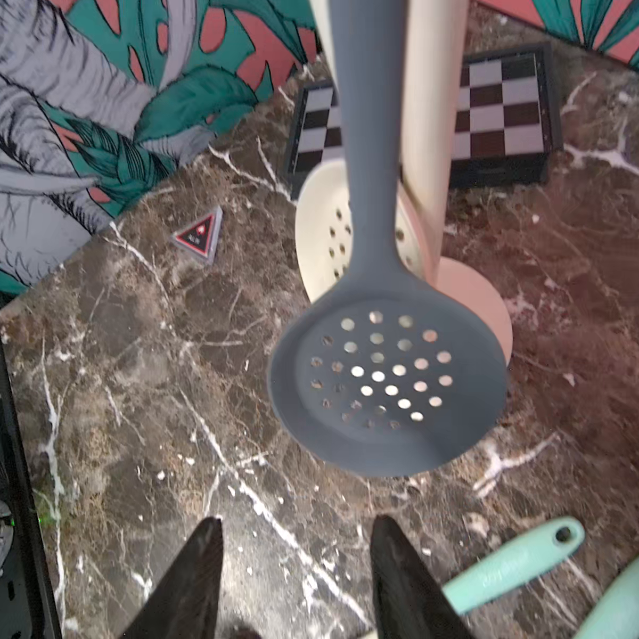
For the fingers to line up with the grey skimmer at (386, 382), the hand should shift 3.8 centimeters to the right.
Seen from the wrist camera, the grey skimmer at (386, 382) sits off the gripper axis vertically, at 0.2 centimeters up.
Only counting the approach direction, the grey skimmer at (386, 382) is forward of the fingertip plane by 6.3 centimeters.
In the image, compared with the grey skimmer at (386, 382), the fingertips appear lower.
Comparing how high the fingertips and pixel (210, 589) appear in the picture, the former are higher.
